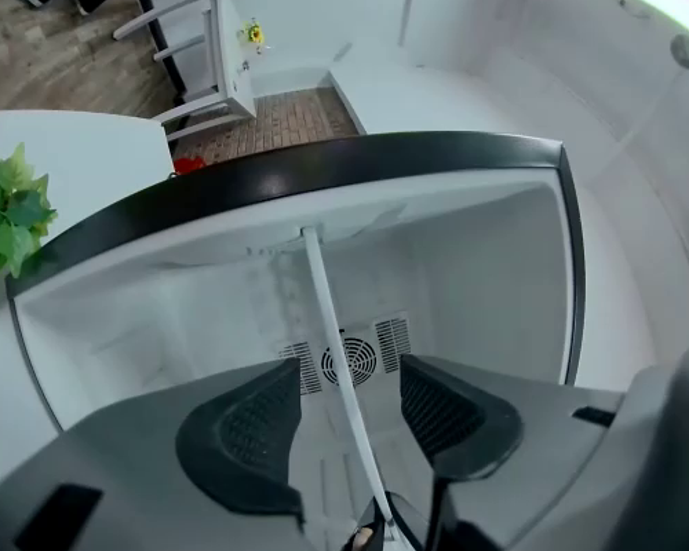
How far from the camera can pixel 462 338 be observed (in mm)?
232

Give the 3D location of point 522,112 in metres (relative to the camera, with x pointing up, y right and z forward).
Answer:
(1.566, 1.729, 1.263)

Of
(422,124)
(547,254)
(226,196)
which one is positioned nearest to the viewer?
(226,196)

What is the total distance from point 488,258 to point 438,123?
142.7 cm

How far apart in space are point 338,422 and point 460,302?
0.277 metres

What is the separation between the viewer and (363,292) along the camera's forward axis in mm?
294

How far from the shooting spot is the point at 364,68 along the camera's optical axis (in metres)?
1.382

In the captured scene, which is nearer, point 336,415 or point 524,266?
point 524,266

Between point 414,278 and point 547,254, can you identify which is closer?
point 547,254

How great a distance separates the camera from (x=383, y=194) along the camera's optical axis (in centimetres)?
7.8

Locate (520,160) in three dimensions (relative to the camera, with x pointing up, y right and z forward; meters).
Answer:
(0.060, 0.094, 0.080)

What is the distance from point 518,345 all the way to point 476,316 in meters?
0.058

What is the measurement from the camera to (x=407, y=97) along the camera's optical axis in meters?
1.190

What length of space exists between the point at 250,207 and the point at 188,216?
1.02 inches

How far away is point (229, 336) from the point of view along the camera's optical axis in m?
0.278

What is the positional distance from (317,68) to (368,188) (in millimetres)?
2207

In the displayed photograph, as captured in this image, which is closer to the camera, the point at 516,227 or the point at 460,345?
the point at 516,227

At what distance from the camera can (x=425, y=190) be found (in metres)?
0.079

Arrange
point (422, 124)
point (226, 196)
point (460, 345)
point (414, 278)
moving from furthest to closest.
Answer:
point (422, 124), point (414, 278), point (460, 345), point (226, 196)

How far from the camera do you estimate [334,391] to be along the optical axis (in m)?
0.306

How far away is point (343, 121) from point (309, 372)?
5.210ft

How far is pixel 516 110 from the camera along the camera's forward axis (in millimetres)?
1285

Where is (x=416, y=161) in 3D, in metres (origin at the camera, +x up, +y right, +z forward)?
(0.046, 0.029, 0.075)
